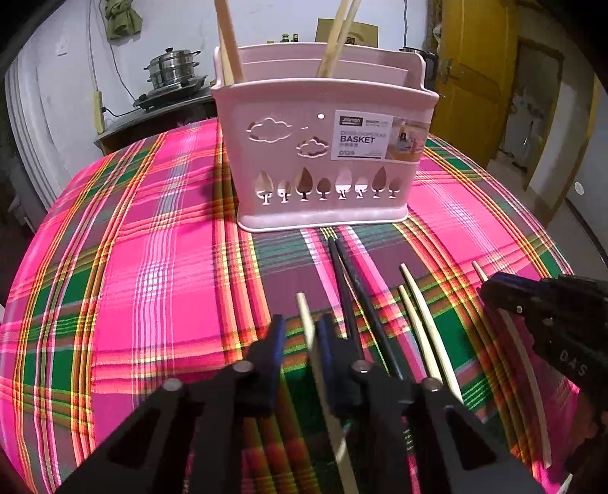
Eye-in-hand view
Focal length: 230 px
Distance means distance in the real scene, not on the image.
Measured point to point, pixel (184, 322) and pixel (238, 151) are 11.0 cm apart.
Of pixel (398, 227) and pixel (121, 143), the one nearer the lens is pixel (398, 227).
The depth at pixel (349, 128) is 12.2 cm.
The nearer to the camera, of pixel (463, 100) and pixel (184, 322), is pixel (184, 322).
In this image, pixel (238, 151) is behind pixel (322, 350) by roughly 3.5 cm.
